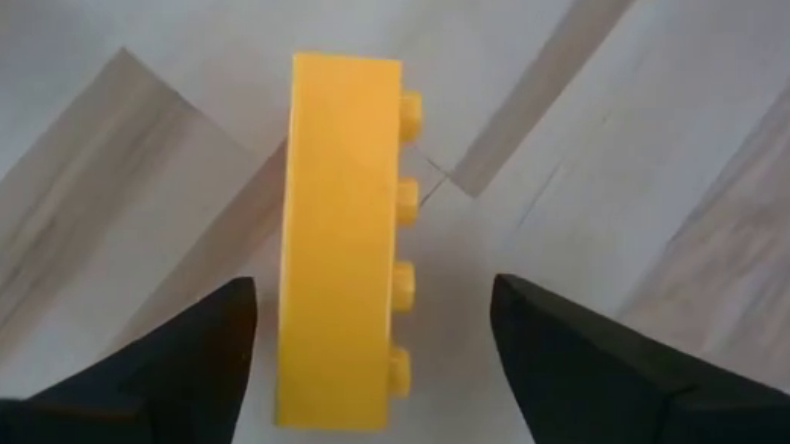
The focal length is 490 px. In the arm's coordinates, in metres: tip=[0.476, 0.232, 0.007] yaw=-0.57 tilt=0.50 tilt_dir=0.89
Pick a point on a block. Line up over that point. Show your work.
Block: at (344, 244)
Spot straight below the gripper: (373, 297)
Error right in the image ~ -0.009 m
Error up in the image ~ 0.010 m
Image right, in the arm's axes = (cos(yaw), sin(yaw)) = (cos(-0.57), sin(-0.57)) = (0.842, -0.540)
Image up, in the arm's axes = (-sin(yaw), cos(yaw)) = (0.540, 0.842)
Move = error right * image right + error up * image up = -0.009 * (0.842, -0.540) + 0.010 * (0.540, 0.842) = (-0.002, 0.013) m
Goal = tip + move = (0.476, 0.232) + (-0.002, 0.013) = (0.474, 0.245) m
Length of the move = sqrt((-0.002)**2 + 0.013**2) = 0.013 m
Lined up before moving (within 0.02 m)? 0.013 < 0.02, so yes
